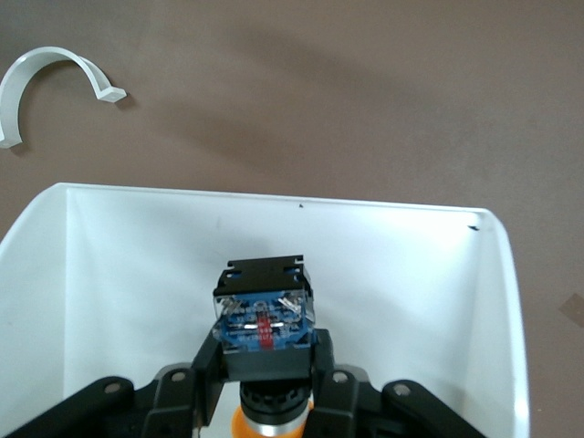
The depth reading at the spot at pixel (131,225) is 21.7 cm.
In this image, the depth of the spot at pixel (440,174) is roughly 37.9 cm.
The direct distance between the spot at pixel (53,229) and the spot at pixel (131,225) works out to 4.4 cm.
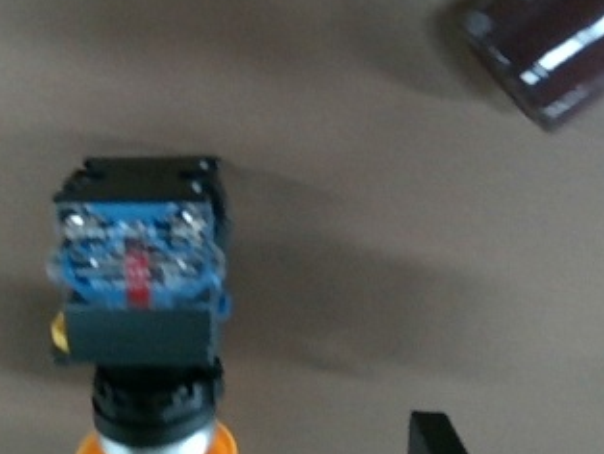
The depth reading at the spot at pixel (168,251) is 15.0 cm.
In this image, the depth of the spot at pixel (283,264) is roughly 18.6 cm.
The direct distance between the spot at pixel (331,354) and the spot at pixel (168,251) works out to 6.4 cm.
